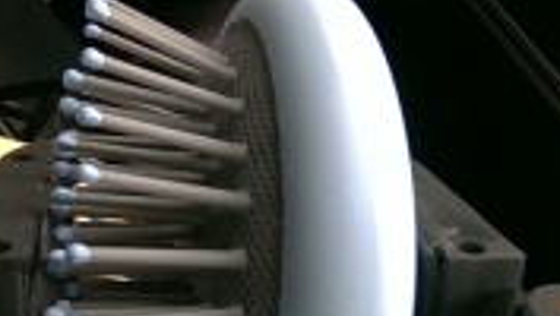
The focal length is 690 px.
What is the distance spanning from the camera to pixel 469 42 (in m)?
1.331

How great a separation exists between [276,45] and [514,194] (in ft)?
3.974

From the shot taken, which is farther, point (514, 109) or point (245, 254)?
point (514, 109)

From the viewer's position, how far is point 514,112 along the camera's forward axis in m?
1.269

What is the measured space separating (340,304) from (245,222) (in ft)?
0.060

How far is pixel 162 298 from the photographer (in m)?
0.089

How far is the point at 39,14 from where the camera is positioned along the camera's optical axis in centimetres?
117.7

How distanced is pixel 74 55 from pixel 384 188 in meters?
1.178

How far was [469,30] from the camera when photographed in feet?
4.383

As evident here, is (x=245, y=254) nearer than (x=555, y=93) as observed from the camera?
Yes

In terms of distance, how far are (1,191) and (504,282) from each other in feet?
0.219

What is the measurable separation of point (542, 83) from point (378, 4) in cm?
36.3

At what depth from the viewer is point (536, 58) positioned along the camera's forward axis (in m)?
1.253

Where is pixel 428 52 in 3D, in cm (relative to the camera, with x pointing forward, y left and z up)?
(136.6, -26.9, 19.6)

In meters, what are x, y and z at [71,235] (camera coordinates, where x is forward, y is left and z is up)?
(0.084, 0.027, -0.010)

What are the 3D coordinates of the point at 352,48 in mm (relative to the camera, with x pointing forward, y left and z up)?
(90, -9, 14)

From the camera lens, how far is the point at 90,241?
3.38 inches

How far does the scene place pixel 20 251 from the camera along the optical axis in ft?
0.253

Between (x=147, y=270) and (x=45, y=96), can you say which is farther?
(x=45, y=96)

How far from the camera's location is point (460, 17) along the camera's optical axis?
1.349m

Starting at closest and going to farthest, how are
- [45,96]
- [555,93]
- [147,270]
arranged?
[147,270] → [45,96] → [555,93]

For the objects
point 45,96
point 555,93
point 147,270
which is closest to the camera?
point 147,270

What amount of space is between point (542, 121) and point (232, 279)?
1.236m
